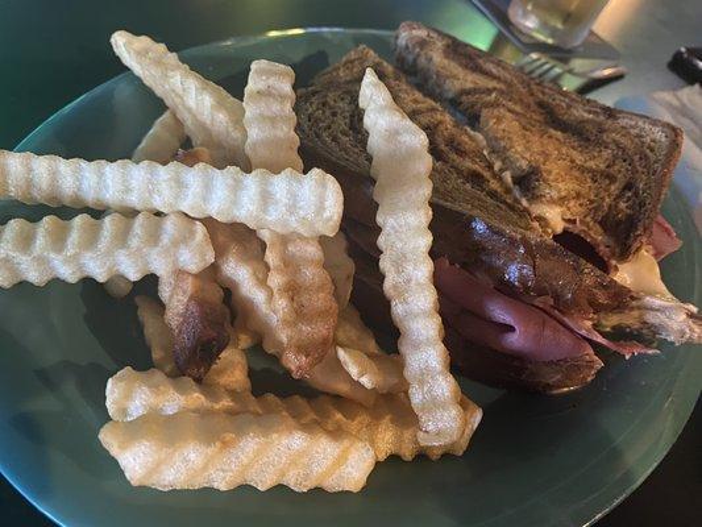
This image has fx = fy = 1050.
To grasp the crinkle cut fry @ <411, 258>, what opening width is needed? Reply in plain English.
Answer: The crinkle cut fry @ <411, 258> measures 1.3 centimetres across.
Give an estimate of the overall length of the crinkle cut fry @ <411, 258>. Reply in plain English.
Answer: The longest visible dimension of the crinkle cut fry @ <411, 258> is 10.2 centimetres.
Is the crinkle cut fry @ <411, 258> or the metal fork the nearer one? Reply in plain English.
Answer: Depth-wise, of the crinkle cut fry @ <411, 258> and the metal fork, the nearer is the crinkle cut fry.
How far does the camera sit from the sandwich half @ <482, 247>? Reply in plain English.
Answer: The z-distance from the camera to the sandwich half @ <482, 247> is 30.6 centimetres.
